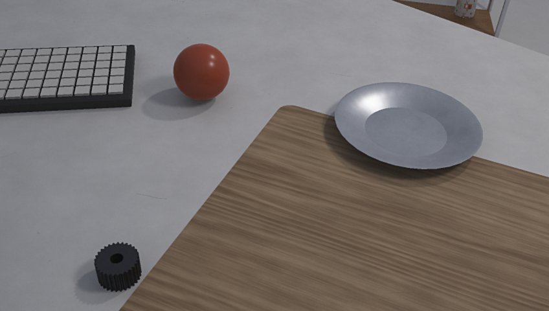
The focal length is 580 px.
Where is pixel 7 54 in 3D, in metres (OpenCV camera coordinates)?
(-0.338, -0.128, 0.730)

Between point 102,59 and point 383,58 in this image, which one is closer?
point 102,59

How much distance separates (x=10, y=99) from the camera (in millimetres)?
658

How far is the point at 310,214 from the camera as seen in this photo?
55.3 centimetres

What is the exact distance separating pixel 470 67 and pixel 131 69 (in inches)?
17.75

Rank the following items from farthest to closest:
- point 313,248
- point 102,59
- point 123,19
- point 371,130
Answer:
point 123,19, point 102,59, point 371,130, point 313,248

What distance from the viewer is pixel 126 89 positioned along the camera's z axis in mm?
683

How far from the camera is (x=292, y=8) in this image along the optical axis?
0.905 m

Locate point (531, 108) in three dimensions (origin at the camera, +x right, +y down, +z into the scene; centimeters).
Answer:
(31.8, -5.8, 71.2)

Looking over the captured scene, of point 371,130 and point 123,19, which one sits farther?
point 123,19

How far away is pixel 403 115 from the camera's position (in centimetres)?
68.2

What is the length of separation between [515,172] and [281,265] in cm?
28.6

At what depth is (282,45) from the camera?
2.661ft

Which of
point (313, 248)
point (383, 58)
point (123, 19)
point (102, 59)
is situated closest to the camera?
point (313, 248)

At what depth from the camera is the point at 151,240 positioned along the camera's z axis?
520 millimetres

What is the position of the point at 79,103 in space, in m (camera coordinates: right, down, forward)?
(-0.225, -0.060, 0.664)

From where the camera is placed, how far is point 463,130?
2.134 feet

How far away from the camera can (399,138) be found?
647mm

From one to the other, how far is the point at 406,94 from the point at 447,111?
2.11 inches

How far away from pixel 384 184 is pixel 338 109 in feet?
0.386

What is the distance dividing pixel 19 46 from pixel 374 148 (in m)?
0.501

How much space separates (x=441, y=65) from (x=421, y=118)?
143 millimetres
